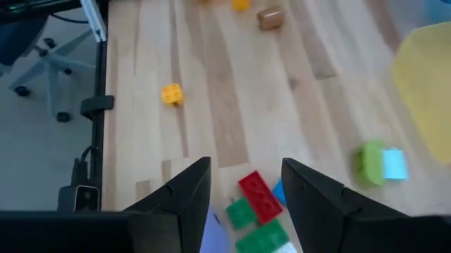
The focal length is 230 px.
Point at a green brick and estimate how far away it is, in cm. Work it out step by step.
Pixel: (240, 211)
Edge pixels: (234, 202), (247, 225)
Size in the image = √((247 − 234)² + (225 − 202)²) = 26 px
Physical size ≈ 3.3 cm
Depth = focal length × physical size ÷ size in the image = 230 × 3.3 ÷ 26 = 29.2 cm
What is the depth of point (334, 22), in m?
0.413
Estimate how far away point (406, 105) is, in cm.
34.2
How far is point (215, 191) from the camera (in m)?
0.331
